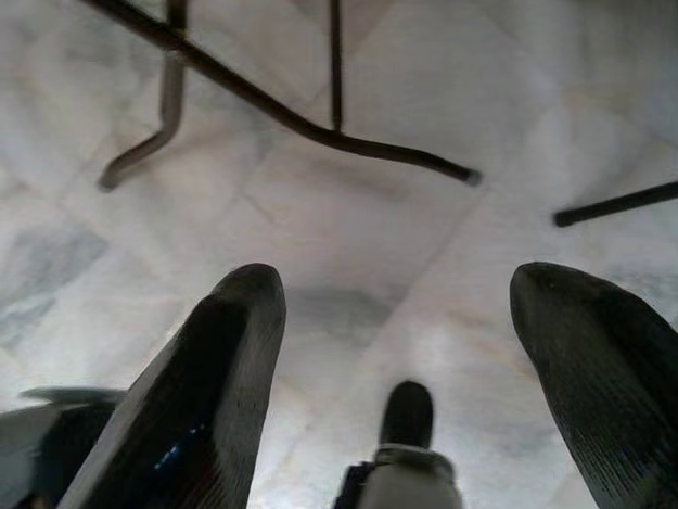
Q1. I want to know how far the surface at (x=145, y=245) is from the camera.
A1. 29.4in

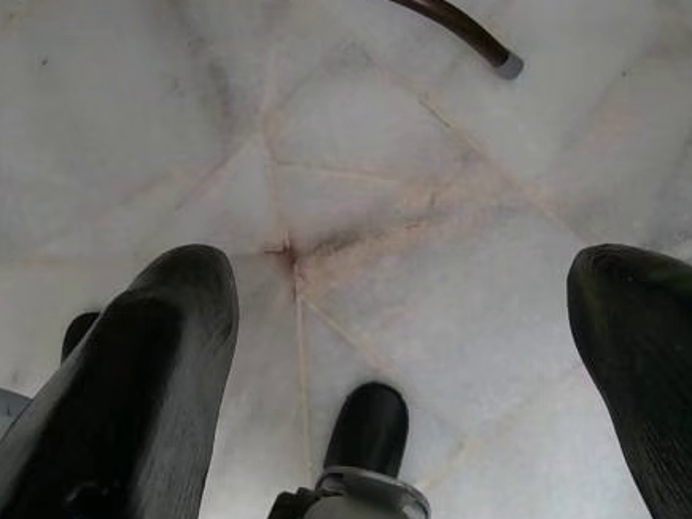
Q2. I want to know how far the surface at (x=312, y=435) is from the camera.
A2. 25.7in

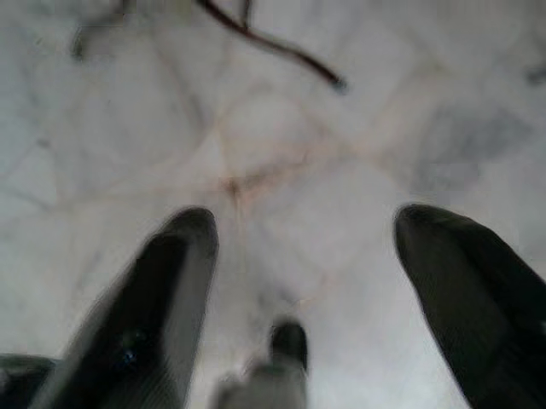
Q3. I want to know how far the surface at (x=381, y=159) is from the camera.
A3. 27.3in

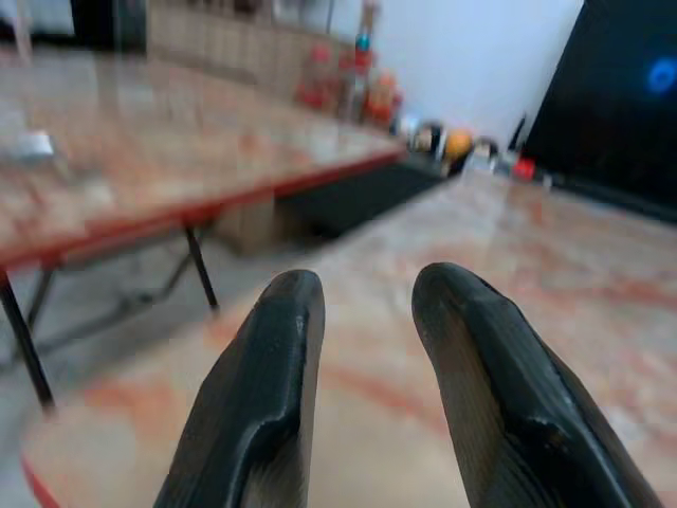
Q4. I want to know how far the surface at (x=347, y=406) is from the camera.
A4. 8.8in

